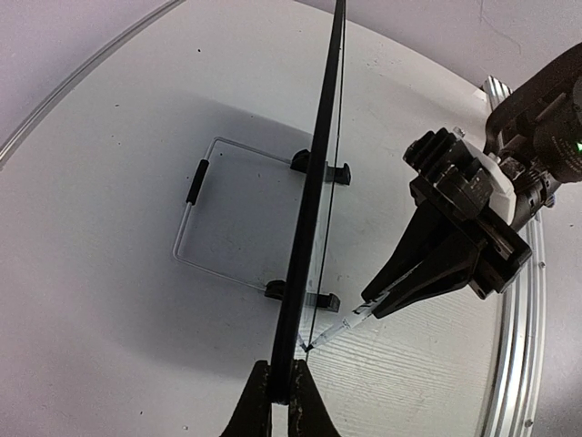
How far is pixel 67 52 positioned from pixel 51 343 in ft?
1.437

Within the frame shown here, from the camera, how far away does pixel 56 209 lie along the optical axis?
292 mm

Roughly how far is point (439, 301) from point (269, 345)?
0.208 m

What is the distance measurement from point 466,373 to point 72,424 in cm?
43.0

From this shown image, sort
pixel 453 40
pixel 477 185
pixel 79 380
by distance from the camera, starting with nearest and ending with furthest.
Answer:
1. pixel 477 185
2. pixel 79 380
3. pixel 453 40

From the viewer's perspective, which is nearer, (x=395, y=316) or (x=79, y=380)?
(x=79, y=380)

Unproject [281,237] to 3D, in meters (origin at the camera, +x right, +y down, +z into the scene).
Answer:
(-0.002, 0.026, 0.331)

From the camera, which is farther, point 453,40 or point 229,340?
point 453,40

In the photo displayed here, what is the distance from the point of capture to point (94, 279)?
269mm

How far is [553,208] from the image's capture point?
1.462 ft

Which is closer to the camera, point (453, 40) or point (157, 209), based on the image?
point (157, 209)

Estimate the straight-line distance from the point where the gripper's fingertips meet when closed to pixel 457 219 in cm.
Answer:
14.7

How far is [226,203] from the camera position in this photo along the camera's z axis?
337 mm

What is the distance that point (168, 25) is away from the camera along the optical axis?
1.572 feet

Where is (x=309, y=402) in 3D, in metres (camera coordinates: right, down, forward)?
(0.007, 0.047, 0.067)

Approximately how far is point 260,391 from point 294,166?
318 mm

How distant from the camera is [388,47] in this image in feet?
1.866

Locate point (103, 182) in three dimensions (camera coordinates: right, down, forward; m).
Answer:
(-0.210, -0.035, 0.319)

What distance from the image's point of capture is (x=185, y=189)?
1.098 ft

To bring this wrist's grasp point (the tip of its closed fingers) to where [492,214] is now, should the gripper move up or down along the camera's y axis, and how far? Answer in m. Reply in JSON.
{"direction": "up", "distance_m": 0.051}

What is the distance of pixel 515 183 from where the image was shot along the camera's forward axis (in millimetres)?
179

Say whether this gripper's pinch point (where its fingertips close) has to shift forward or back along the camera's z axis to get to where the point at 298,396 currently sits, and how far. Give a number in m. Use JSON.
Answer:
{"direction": "back", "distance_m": 0.023}

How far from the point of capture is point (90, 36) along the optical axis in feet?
1.337

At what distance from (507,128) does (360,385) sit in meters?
0.274

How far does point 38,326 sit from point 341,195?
374mm

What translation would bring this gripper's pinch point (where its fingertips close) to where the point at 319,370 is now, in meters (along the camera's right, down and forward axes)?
(0.035, 0.102, 0.180)

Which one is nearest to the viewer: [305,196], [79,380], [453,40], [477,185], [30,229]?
[305,196]
